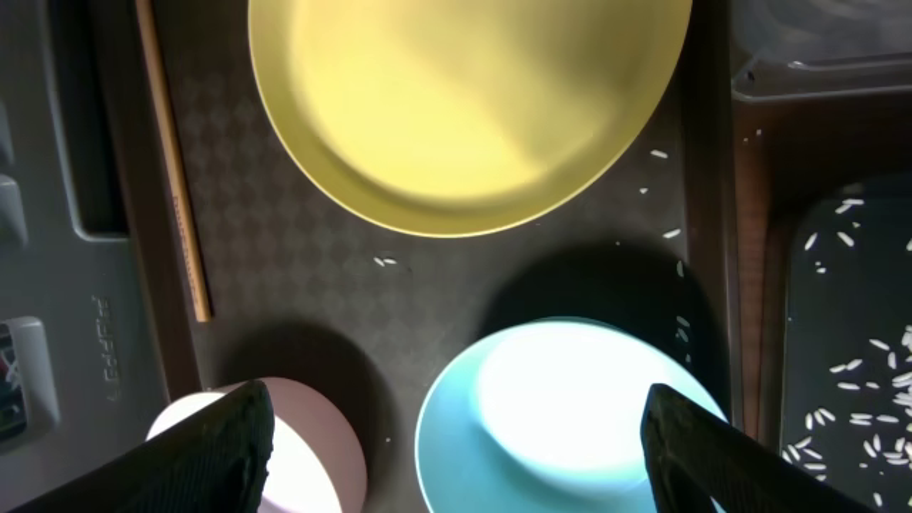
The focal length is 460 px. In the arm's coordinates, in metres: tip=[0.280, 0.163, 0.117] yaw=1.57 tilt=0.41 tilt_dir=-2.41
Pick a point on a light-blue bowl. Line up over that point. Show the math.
Light-blue bowl: pixel (486, 472)
Where the gripper would land: (529, 298)
Offset right in the picture ≈ -0.016 m
Offset up in the picture ≈ -0.083 m
Picture right, in the arm's axes = (cos(yaw), sin(yaw)) = (cos(1.57), sin(1.57)) = (0.001, 1.000)
Picture up, in the arm's axes = (-sin(yaw), cos(yaw)) = (-1.000, 0.001)
Move = offset right · picture right + offset up · picture up = -0.016 · (0.001, 1.000) + (-0.083) · (-1.000, 0.001) = (0.083, -0.016) m
New position = tip + move = (0.280, 0.163) + (0.083, -0.016) = (0.363, 0.147) m
Distance to move = √(0.083² + (-0.016)²) = 0.085 m
Lined up before the move (within 0.02 m)? 0.085 ≥ 0.02, so no
